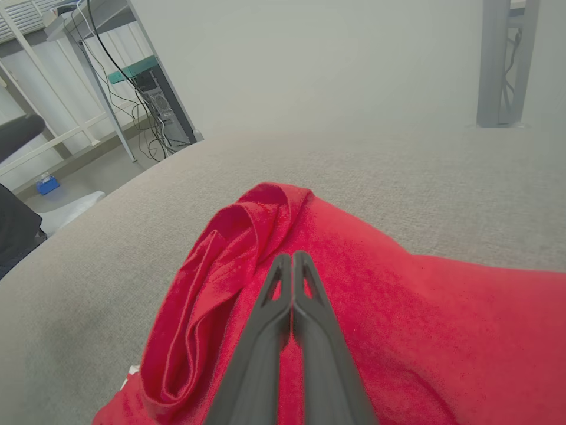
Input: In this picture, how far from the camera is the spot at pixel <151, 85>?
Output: I'd say 130.2 centimetres.
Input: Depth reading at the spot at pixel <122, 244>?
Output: Looks like 32.4 centimetres.
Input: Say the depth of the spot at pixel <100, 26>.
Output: Roughly 123.6 centimetres.
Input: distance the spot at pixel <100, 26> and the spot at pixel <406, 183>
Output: Around 150.5 centimetres, point to point.
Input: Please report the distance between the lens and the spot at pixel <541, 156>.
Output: 21.9 centimetres.
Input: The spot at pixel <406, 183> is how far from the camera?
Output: Estimated at 24.0 centimetres.
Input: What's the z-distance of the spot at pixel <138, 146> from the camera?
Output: Looks like 163.0 centimetres.
